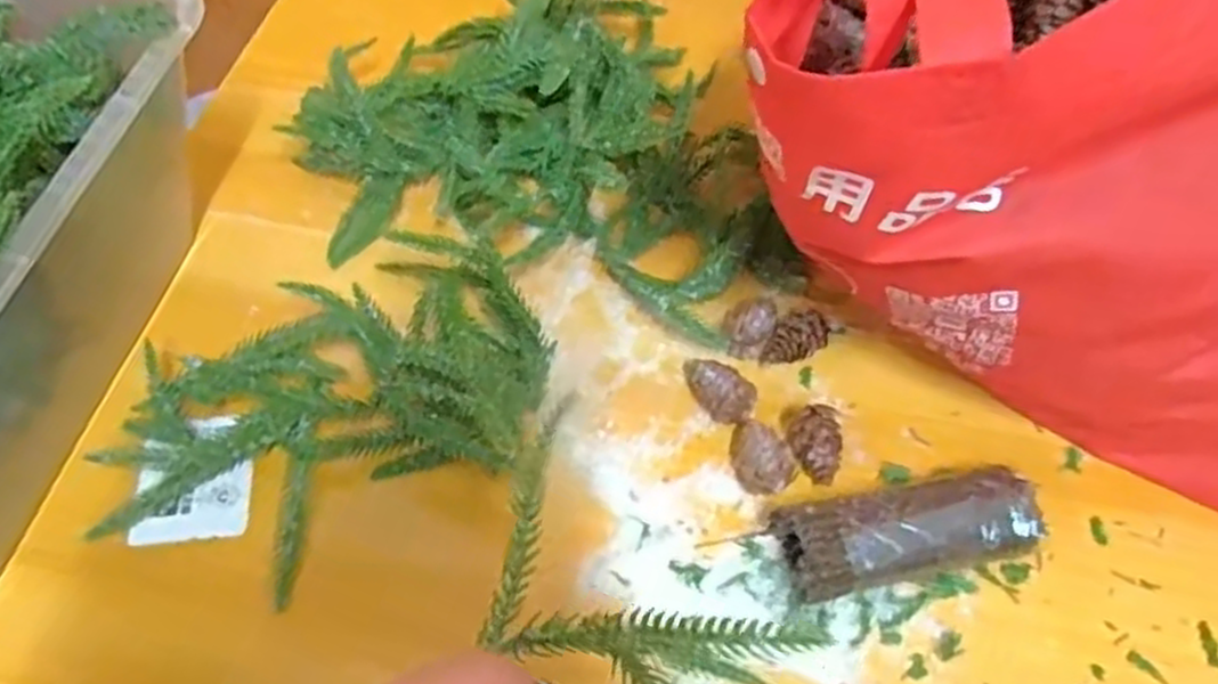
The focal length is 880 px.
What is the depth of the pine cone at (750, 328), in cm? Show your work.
Edges: (751, 297), (751, 360)
True size ≈ 3.0 cm
Size in pixels = 360 - 297 = 63 px
Distance from the camera = focal length × true size / size in pixels = 880 × 3.0 / 63 = 41.9 cm
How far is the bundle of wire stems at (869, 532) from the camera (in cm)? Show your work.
Edges: (730, 539), (1029, 481)
True size ≈ 12.8 cm
Size in pixels = √((1029 - 730)² + (539 - 481)²) = 305 px
Distance from the camera = focal length × true size / size in pixels = 880 × 12.8 / 305 = 36.9 cm
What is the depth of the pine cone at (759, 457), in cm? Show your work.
Edges: (757, 420), (757, 495)
True size ≈ 3.3 cm
Size in pixels = 495 - 420 = 75 px
Distance from the camera = focal length × true size / size in pixels = 880 × 3.3 / 75 = 38.7 cm
